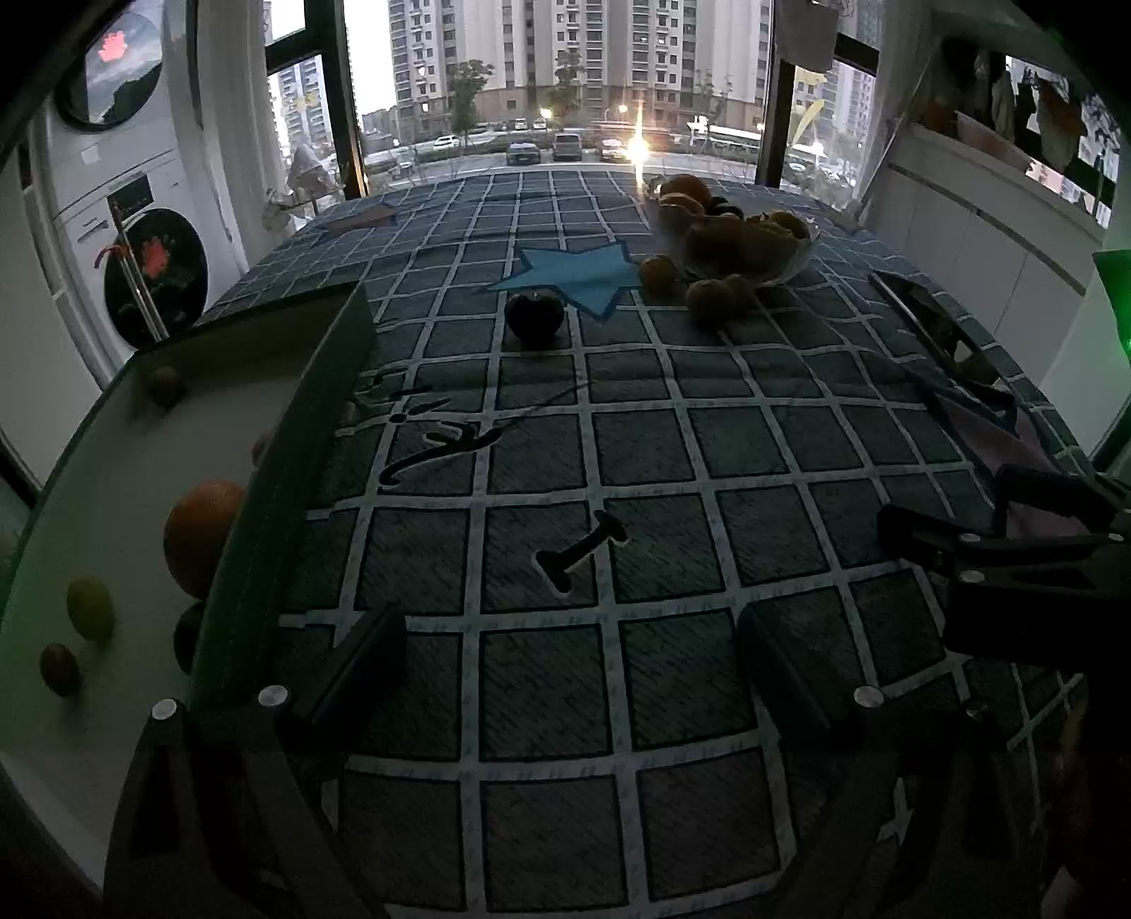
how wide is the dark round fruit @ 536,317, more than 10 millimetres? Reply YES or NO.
YES

